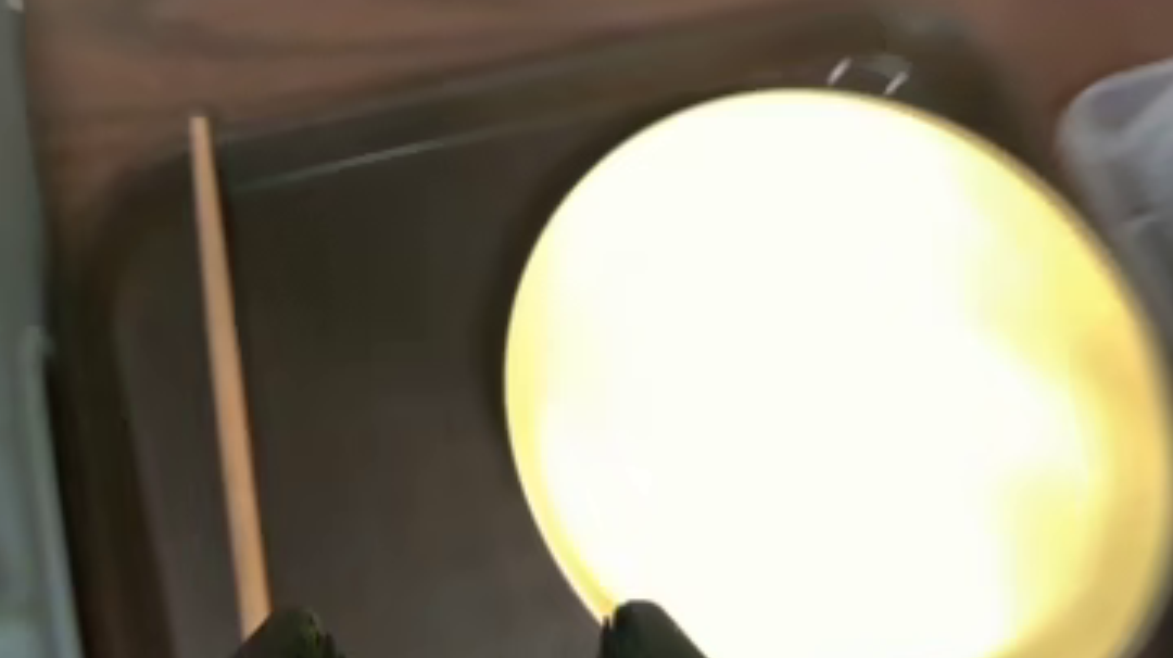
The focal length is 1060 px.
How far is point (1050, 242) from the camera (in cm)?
31.0
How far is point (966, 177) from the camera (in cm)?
31.7
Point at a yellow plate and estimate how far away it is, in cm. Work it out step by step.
Position in the image: (845, 434)
Opposite edges: (556, 218), (1152, 622)
Span in the image = sqrt((1152 - 556)^2 + (622 - 218)^2) = 720 px
True span: about 18.9 cm
Distance from the camera = focal length * true span / span in the image = 1060 * 18.9 / 720 = 27.8 cm
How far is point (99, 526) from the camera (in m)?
0.274
